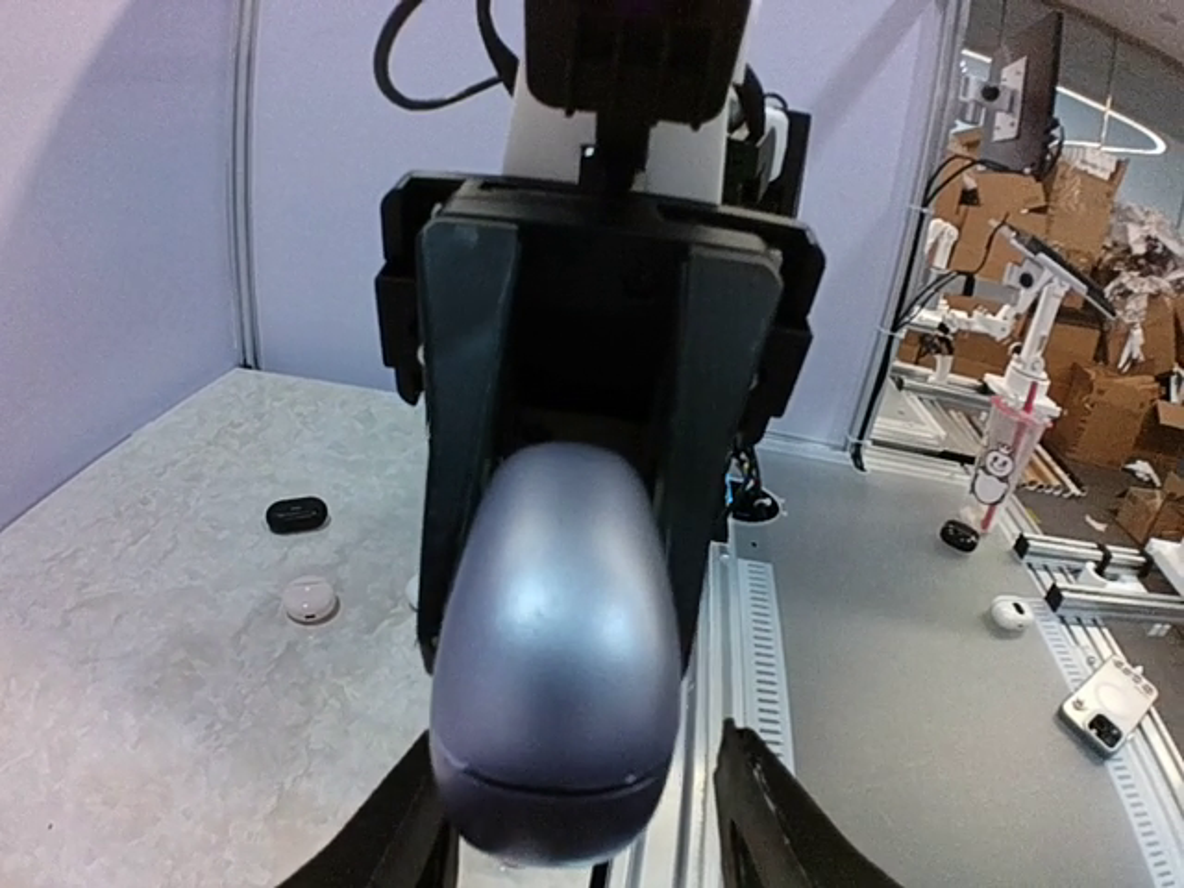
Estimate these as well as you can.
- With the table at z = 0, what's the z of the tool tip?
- The drop is 0.308 m.
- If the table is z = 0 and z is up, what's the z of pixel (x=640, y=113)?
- It's 0.402 m up.
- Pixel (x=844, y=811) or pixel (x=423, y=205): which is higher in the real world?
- Pixel (x=423, y=205) is higher.
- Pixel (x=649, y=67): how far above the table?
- Its height is 0.410 m.
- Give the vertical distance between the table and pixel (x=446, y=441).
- It's 0.350 m up.
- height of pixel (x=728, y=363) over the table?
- It's 0.363 m up.
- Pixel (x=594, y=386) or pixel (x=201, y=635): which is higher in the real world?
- Pixel (x=594, y=386) is higher.
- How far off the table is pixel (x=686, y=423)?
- Its height is 0.355 m.
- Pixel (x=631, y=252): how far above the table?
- It's 0.375 m up.
